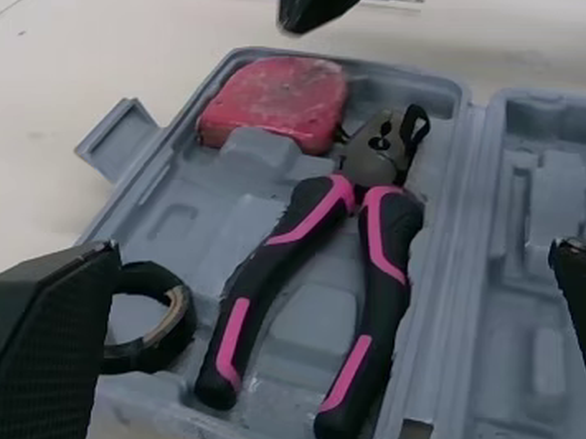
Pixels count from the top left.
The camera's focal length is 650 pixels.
- camera-to-red tape measure located at x=274, y=103 distance: 29.0cm.
- camera-to-spot at x=215, y=223 distance: 24.9cm.
- camera-to-spot at x=109, y=188 distance: 28.0cm.
- camera-to-spot at x=334, y=339 distance: 21.1cm.
